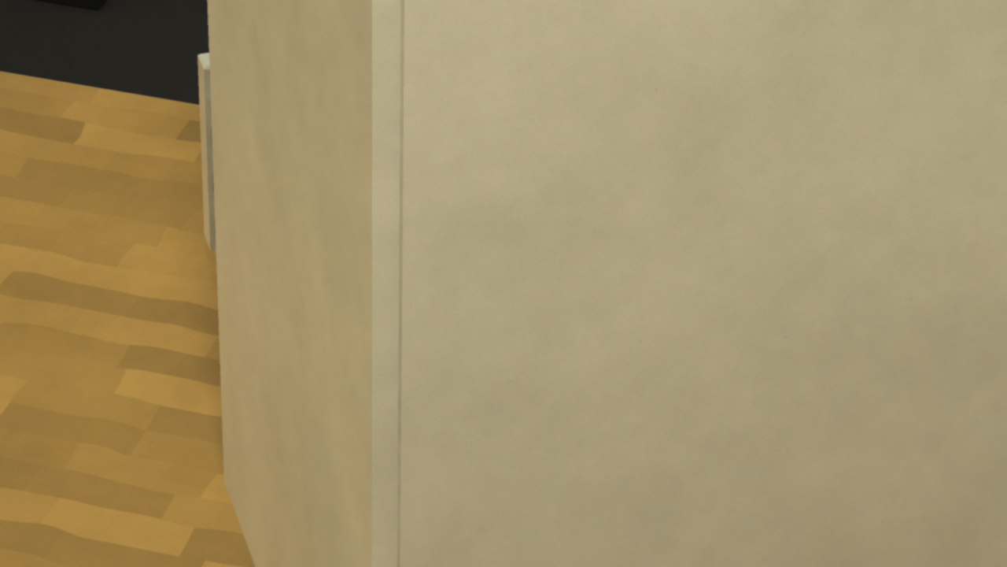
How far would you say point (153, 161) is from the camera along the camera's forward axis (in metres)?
1.375

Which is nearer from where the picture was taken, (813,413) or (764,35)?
(764,35)

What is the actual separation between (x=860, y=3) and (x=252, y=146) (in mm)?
248

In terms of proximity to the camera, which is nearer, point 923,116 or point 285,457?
point 923,116

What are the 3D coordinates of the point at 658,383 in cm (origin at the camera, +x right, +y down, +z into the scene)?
(4.7, 3.1, 91.6)

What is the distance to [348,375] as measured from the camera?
0.919 m

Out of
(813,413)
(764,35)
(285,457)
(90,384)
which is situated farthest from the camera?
(90,384)

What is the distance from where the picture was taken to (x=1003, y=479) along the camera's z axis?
3.225ft

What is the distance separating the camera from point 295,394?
3.313 feet

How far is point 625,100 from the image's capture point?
2.801ft

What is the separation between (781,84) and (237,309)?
29.6 cm

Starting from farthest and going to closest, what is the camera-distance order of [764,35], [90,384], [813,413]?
[90,384] > [813,413] > [764,35]

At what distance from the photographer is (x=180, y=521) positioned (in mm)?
1163

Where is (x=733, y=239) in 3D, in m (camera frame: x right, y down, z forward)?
(0.068, -0.013, 0.894)

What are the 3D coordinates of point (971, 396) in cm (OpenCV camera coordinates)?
(14.9, 3.6, 95.8)

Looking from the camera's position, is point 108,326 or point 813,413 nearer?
point 813,413

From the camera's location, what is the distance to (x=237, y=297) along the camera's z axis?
43.02 inches

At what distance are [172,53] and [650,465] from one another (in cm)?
233.9

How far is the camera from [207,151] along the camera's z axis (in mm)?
1257

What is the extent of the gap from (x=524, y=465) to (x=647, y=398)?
0.043 metres

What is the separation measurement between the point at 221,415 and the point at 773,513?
328 millimetres

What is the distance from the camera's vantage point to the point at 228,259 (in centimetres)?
109.9

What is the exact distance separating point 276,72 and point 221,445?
0.281m
